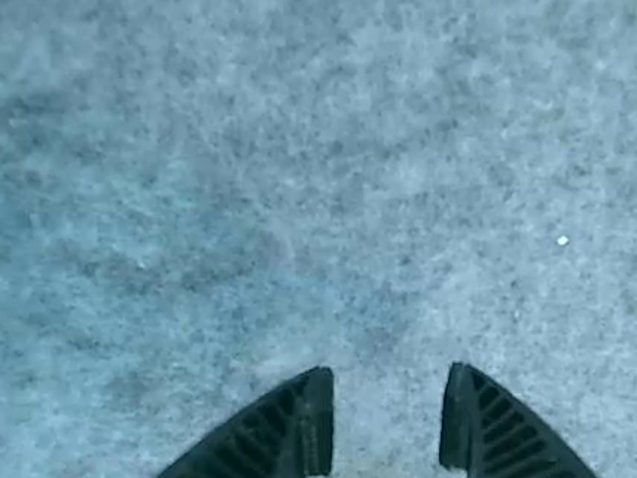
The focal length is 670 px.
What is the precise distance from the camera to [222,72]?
12.6 cm

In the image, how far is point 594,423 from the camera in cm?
13.8

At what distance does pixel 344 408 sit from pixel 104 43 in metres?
0.082

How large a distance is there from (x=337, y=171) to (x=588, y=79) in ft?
0.170

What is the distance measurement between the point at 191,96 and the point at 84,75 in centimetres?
1.9

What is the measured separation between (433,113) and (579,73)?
0.029m

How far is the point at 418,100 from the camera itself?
0.127 meters

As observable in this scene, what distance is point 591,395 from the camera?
0.137 m

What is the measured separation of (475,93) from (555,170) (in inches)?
0.88

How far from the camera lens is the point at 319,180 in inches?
5.11

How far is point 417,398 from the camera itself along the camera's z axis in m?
0.136

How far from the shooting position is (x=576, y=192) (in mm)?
130

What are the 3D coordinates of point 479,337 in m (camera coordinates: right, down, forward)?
(0.033, 0.020, 0.135)

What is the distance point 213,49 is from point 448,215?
0.053 m

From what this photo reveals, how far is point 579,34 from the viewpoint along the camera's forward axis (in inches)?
4.94

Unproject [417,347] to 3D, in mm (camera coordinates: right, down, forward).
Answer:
(20, 22, 135)

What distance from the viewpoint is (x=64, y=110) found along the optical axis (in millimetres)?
127

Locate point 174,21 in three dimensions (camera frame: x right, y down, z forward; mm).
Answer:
(-25, -38, 125)
